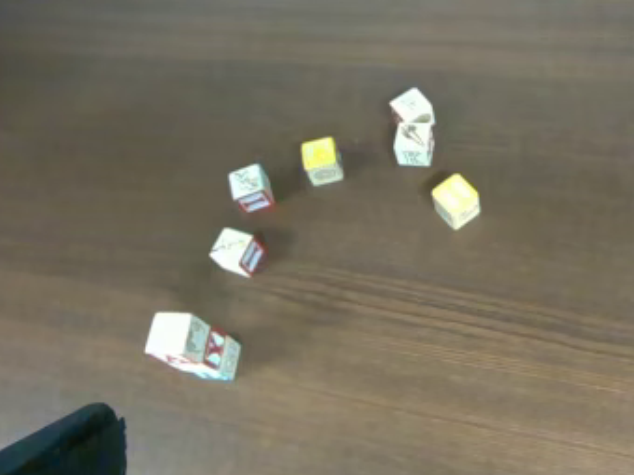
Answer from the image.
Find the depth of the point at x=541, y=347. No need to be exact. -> 46 cm.
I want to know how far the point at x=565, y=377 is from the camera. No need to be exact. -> 44 cm.
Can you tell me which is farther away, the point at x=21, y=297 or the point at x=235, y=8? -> The point at x=235, y=8.
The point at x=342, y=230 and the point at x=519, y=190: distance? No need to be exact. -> 17 cm.
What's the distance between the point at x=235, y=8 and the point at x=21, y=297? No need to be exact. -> 40 cm.
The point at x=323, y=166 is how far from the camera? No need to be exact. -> 57 cm.
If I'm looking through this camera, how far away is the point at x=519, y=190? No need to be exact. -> 53 cm.
